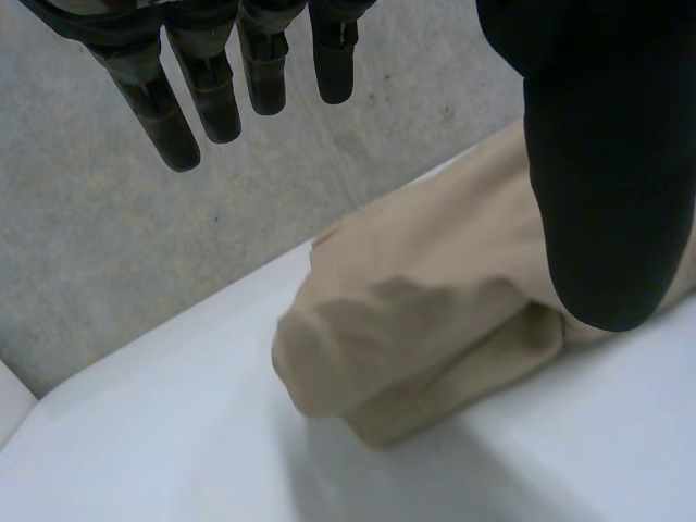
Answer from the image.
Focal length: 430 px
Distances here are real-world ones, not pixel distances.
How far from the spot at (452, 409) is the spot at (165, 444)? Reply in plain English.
The estimated distance from the spot at (452, 409) to the spot at (165, 444) is 22.2 cm.
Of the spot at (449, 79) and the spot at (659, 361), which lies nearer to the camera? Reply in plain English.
Out of the spot at (449, 79) and the spot at (659, 361), closest to the camera is the spot at (659, 361).
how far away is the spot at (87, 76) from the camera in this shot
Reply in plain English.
The camera depth at the spot at (87, 76) is 56.3 cm.
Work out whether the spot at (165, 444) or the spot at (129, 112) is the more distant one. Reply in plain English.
Of the spot at (165, 444) and the spot at (129, 112), the one sitting further away is the spot at (129, 112).
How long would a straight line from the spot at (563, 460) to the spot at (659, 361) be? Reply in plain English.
As the crow flies, the spot at (563, 460) to the spot at (659, 361) is 7.0 cm.
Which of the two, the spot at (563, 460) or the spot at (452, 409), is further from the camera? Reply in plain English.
Between the spot at (452, 409) and the spot at (563, 460), the one that lies farther from the camera is the spot at (452, 409).
